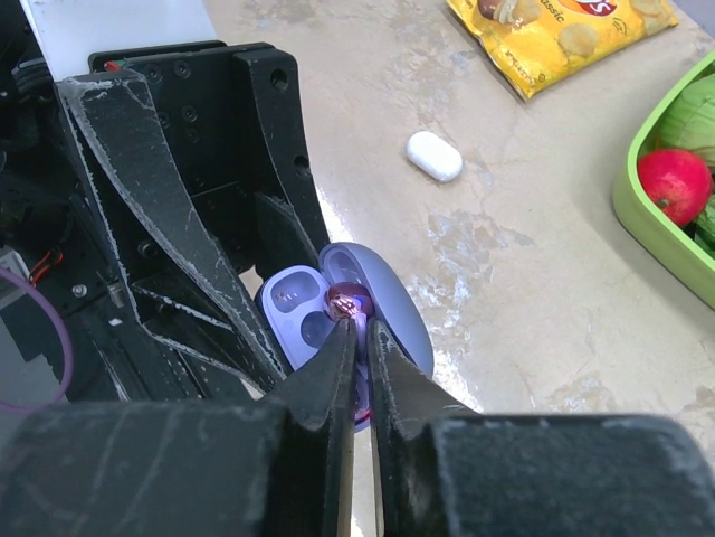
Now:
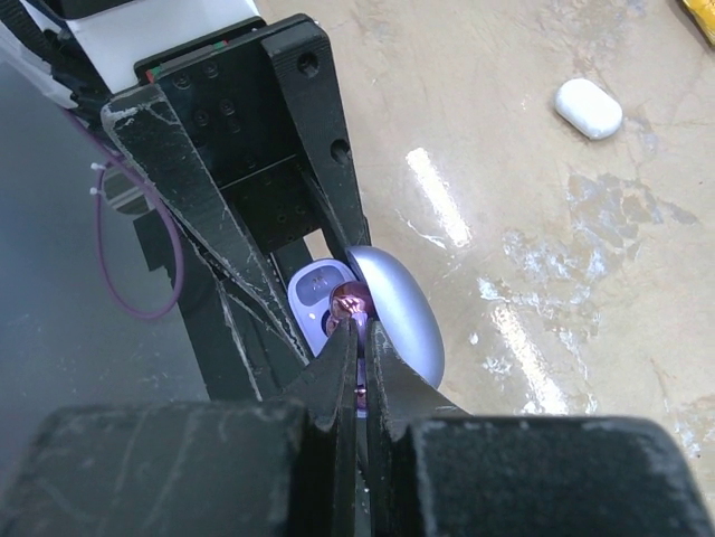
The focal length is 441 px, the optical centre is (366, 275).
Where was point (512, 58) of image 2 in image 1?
[365, 115]
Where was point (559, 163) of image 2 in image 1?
[418, 205]
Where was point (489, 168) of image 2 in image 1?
[359, 215]
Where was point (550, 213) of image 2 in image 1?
[416, 249]
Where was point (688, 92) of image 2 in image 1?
[510, 136]
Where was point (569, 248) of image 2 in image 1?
[436, 279]
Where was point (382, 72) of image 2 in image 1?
hidden
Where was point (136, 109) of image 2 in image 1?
moved
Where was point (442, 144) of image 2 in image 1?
hidden
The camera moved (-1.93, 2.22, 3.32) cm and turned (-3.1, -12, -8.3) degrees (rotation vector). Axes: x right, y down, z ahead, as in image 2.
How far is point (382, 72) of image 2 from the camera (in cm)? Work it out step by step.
In image 1: hidden, so can't triangulate
Estimated depth ≈ 48.3 cm
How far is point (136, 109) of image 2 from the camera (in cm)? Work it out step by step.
In image 1: it moved, so can't triangulate
Estimated depth ≈ 13.6 cm
